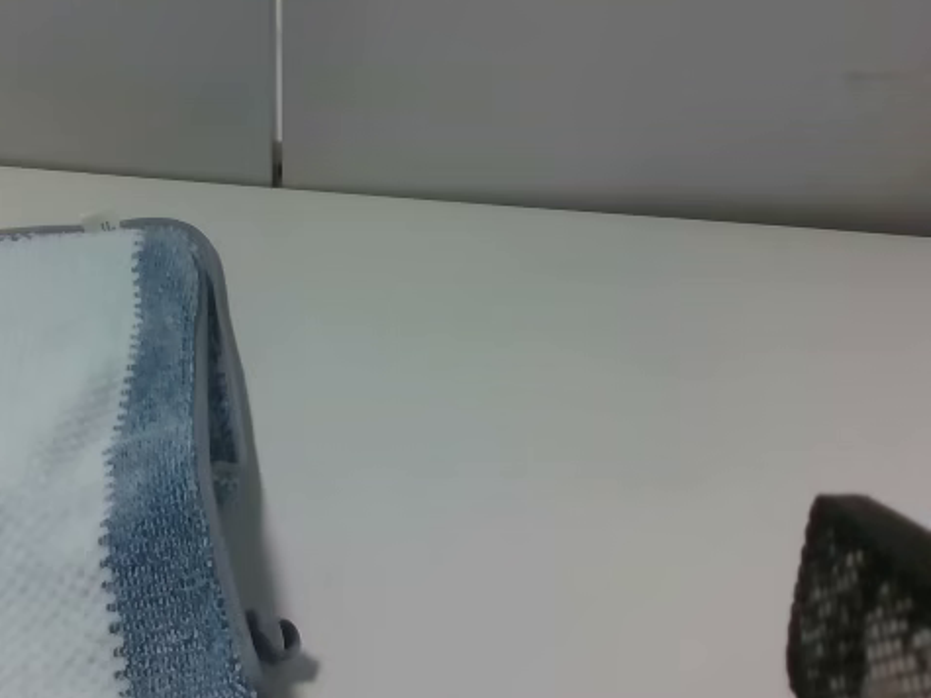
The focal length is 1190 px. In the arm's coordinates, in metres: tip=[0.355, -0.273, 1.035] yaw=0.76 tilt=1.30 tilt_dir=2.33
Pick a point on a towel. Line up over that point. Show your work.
Towel: pixel (18, 400)
Spot straight below the gripper: below the picture
Offset right in the picture ≈ -0.120 m
Offset up in the picture ≈ 0.313 m
Picture right, in the arm's axes = (cos(yaw), sin(yaw)) = (cos(0.76), sin(0.76)) = (0.725, 0.689)
Picture up, in the arm's axes = (-sin(yaw), cos(yaw)) = (-0.689, 0.725)
Move = offset right × picture right + offset up × picture up = -0.120 × (0.725, 0.689) + 0.313 × (-0.689, 0.725) = (-0.303, 0.144) m
New position = tip + move = (0.355, -0.273) + (-0.303, 0.144) = (0.052, -0.129) m
Length of the move = √((-0.303)² + 0.144²) = 0.335 m
Lined up to begin with (within 0.02 m)? 0.335 ≥ 0.02, so no
